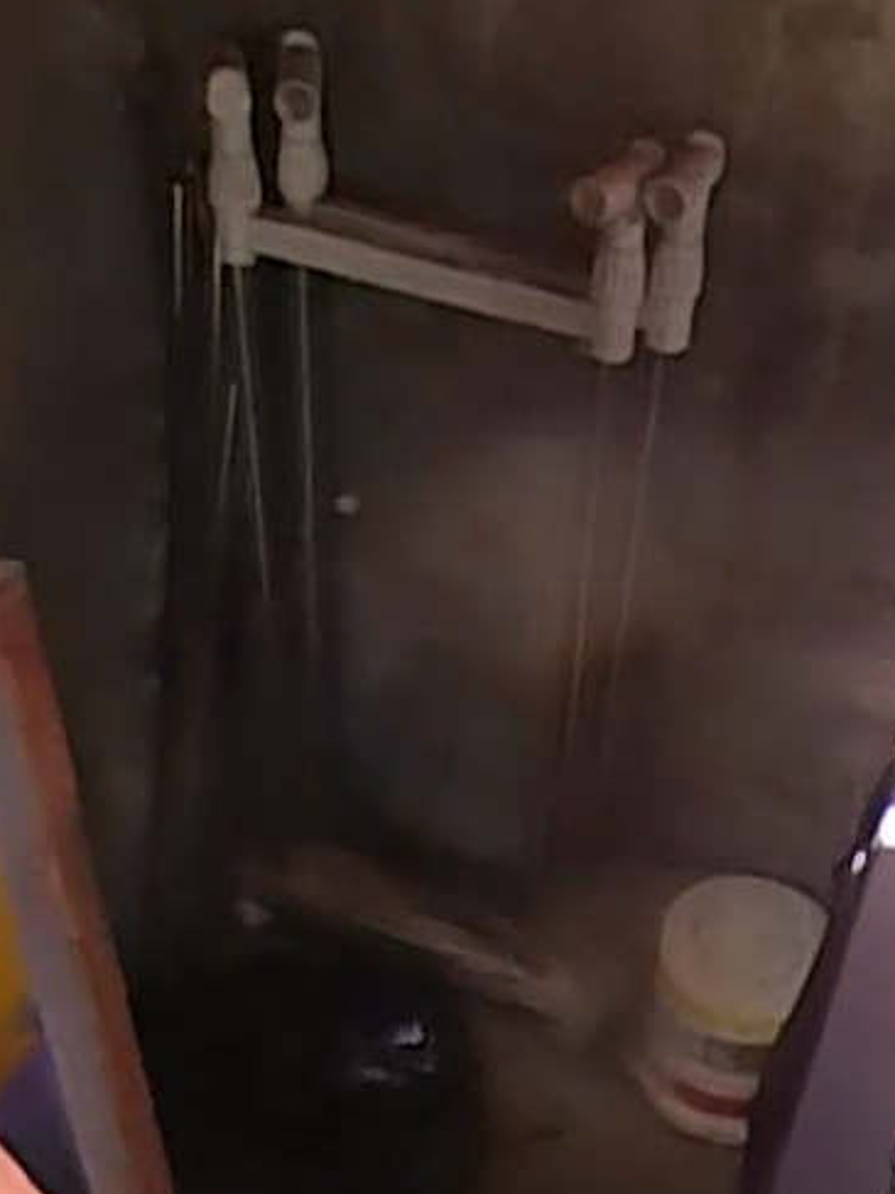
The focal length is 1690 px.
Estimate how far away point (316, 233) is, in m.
1.111
